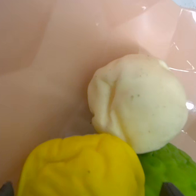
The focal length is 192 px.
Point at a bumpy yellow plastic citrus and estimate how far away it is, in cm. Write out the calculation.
Location: (74, 163)
Edges: (16, 189), (144, 189)
Span in pixels = 144 − 16 = 128 px
True span ≈ 5.9 cm
Depth = focal length × true span ÷ span in pixels = 192 × 5.9 ÷ 128 = 8.9 cm
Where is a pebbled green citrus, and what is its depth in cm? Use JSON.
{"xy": [181, 179], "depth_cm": 11.8}
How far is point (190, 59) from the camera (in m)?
0.17
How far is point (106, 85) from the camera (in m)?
0.12
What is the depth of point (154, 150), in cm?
12.3
